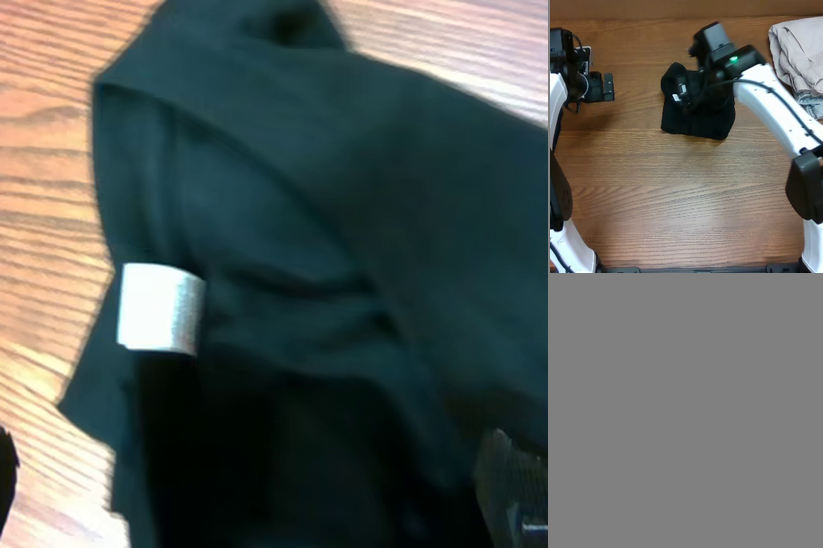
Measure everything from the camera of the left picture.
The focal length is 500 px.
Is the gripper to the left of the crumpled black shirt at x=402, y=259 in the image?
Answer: yes
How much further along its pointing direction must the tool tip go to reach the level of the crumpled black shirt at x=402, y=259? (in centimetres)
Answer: 11.5 cm
